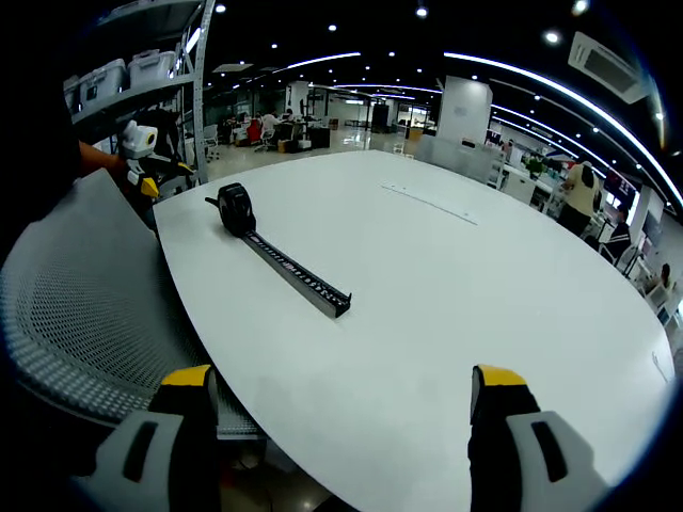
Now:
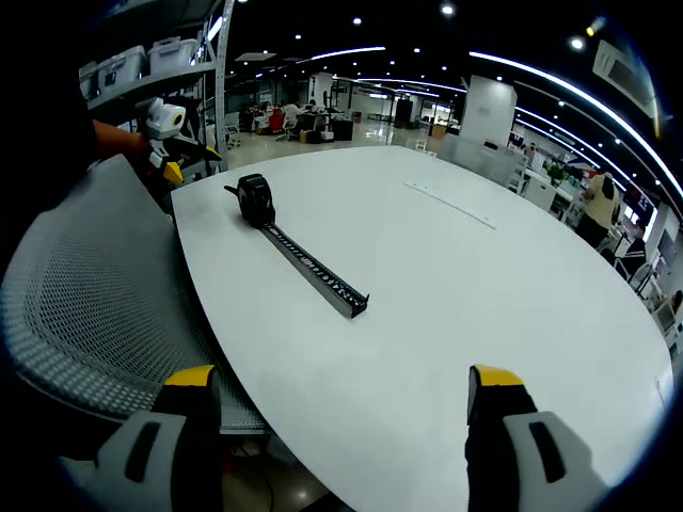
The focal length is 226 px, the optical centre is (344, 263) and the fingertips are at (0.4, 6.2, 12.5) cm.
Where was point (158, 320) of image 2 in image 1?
[146, 328]
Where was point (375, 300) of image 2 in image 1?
[359, 300]
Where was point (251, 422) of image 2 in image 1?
[246, 427]
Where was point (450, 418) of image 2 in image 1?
[451, 418]
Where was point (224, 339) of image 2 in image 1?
[212, 346]
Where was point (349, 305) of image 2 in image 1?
[332, 305]
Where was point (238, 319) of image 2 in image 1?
[224, 326]
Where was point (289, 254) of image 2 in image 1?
[271, 260]
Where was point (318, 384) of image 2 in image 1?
[310, 387]
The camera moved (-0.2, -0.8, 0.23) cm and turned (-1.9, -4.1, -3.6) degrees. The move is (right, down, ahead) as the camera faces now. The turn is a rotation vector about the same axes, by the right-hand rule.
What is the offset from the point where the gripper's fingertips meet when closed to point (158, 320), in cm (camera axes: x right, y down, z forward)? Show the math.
Match in image 1: (146, 328)
Lens distortion: too large to triangulate
Depth by eye ≈ 19.7 cm
Right of the camera ≈ -22.5 cm
Down from the camera ≈ 6.9 cm
Offset = (right, down, depth) - fingertips = (-22.5, 6.9, 19.7) - (0.4, 6.2, 12.5) = (-22.9, 0.7, 7.2) cm
Between the fingers? no
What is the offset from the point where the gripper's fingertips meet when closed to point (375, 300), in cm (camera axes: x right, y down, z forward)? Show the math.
Match in image 1: (359, 300)
Lens distortion: small
With the camera's turn undone = (359, 300) rotated by (1.9, 4.1, 3.6) degrees = (373, 294)
Disparity in y = 294 - 300 = -6 px, too small to triangulate
Depth by eye ≈ 27.2 cm
Right of the camera = (x - centre x) * depth / focal length = (375 - 344) * 27.2 / 226 = 3.7 cm
Down from the camera = (y - centre y) * depth / focal length = (300 - 263) * 27.2 / 226 = 4.5 cm
Offset = (right, down, depth) - fingertips = (3.7, 4.5, 27.2) - (0.4, 6.2, 12.5) = (3.3, -1.7, 14.7) cm
Between the fingers? no
